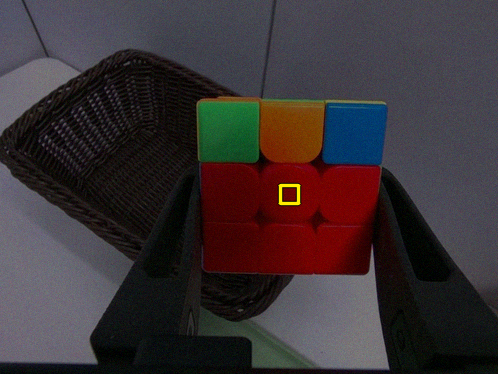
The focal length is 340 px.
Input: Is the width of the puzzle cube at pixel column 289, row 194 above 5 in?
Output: No
